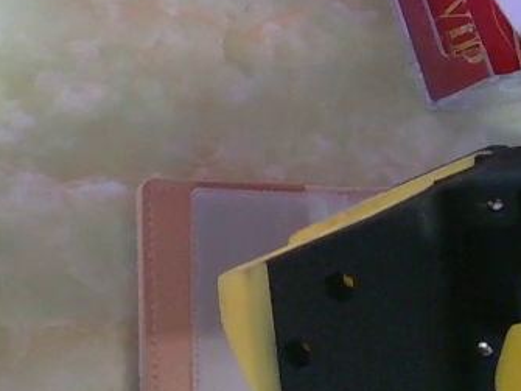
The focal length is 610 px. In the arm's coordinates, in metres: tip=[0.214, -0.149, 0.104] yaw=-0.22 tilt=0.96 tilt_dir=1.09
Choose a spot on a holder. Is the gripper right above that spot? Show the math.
Holder: pixel (168, 343)
Going straight down, the gripper lands at: (87, 344)
Error right in the picture ≈ 0.024 m
Error up in the picture ≈ 0.001 m
Picture right, in the arm's axes = (cos(yaw), sin(yaw)) = (cos(-0.22), sin(-0.22)) = (0.976, -0.218)
Picture up, in the arm's axes = (-sin(yaw), cos(yaw)) = (0.218, 0.976)
Move = error right * picture right + error up * picture up = 0.024 * (0.976, -0.218) + 0.001 * (0.218, 0.976) = (0.024, -0.004) m
New position = tip + move = (0.214, -0.149) + (0.024, -0.004) = (0.238, -0.153) m
Distance to move = sqrt(0.024^2 + (-0.004)^2) = 0.024 m
Lined up (within 0.02 m)? 0.024 >= 0.02, so no
